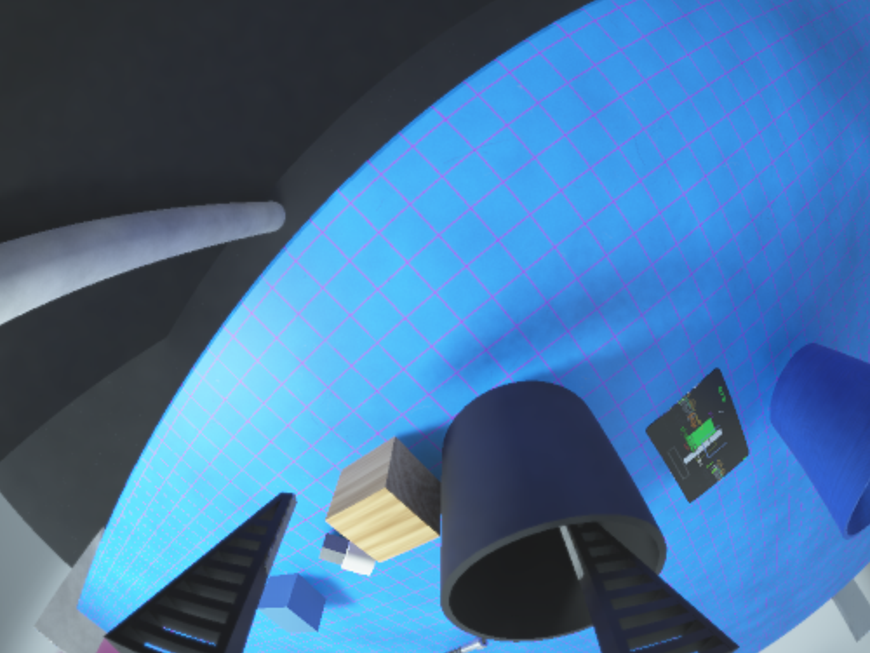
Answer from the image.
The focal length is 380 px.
<question>Distance the end effector must still advance to draw even with the block seen at (293,603)? Answer in a sentence.</question>
<answer>The block seen at (293,603) is 3.8 cm ahead.</answer>
<question>With depth held fixed, what translation aligns the gripper with the block seen at (293,603)? Answer in a sentence.</question>
<answer>Move 9.2 cm left and 13.8 cm down.</answer>
<question>Would the hand remain short of the bolt following a 2 cm forward move along its axis? True or false?</question>
<answer>true</answer>
<question>In the image, to point at the bolt, up or down for the end effector? Answer in a sentence.</question>
<answer>Head down to aim at the bolt.</answer>
<question>Shift needed to aim at the cup seen at (825,425), excluding any forward motion? Answer in a sentence.</question>
<answer>Move 20.2 cm right and 2.6 cm up to align with the cup seen at (825,425).</answer>
<question>fingers -> the plug: lateral, vertical, depth? Answer in a sentence.</question>
<answer>Move the gripper 4.7 cm left, 8.2 cm down and 4.3 cm forward.</answer>
